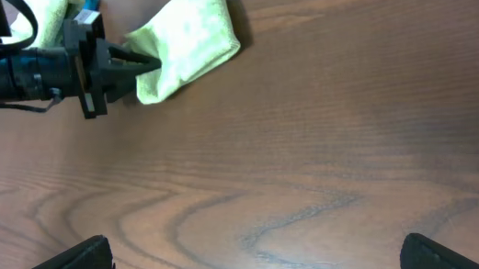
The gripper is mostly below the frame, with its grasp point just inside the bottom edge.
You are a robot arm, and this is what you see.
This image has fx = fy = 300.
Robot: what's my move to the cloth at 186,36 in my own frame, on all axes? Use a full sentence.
Getting the fingertips onto the cloth at 186,36 requires moving 8.0 cm left, 4.6 cm up and 30.1 cm forward.
